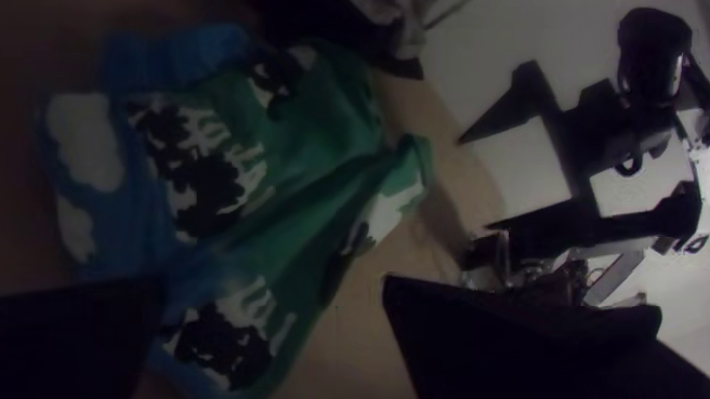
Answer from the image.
sensor-to-shirt located at x=290, y=129 distance:
12 in.
sensor-to-spot at x=87, y=122 distance:
7 in.
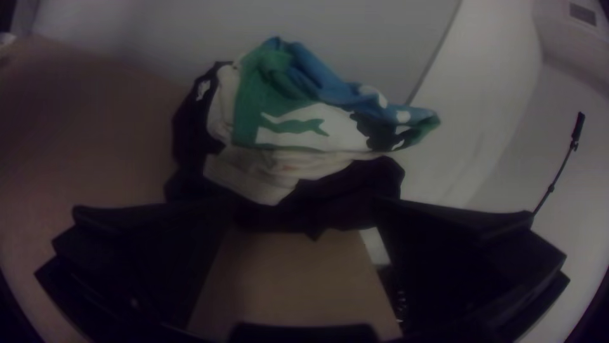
sensor-to-garments located at x=299, y=127 distance:
8 in.
sensor-to-spot at x=453, y=188 distance:
41 in.
